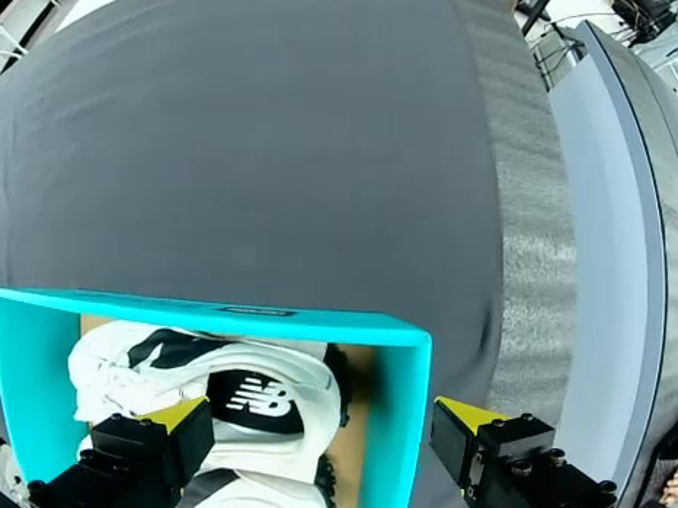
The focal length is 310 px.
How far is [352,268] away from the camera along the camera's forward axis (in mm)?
293

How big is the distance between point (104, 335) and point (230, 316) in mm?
184

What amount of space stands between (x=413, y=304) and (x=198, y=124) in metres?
0.313

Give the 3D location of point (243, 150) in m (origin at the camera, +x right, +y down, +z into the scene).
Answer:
(-0.101, -0.114, 0.309)

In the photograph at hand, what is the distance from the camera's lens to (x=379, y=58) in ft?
1.090

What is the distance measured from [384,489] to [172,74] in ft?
1.683

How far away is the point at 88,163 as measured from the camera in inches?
12.06

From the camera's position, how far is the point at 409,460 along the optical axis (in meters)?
0.139

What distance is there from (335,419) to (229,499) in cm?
12.0

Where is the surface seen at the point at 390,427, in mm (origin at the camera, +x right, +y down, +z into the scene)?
(36, 113, 179)

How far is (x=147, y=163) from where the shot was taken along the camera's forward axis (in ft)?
1.004

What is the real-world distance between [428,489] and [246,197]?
14.84 inches

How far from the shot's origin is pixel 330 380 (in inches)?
7.79

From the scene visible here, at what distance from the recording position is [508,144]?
0.319 m

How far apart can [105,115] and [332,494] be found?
55.4 cm

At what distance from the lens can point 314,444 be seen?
154 mm

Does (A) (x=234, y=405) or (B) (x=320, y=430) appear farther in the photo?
(A) (x=234, y=405)

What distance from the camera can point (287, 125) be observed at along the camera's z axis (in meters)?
0.314

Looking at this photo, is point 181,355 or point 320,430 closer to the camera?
point 320,430

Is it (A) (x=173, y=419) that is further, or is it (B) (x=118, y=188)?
(B) (x=118, y=188)

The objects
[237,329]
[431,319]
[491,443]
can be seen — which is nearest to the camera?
[491,443]

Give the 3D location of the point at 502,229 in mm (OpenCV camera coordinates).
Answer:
(179, -31, 303)

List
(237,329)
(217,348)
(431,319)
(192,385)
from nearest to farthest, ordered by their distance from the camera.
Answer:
1. (237,329)
2. (192,385)
3. (217,348)
4. (431,319)
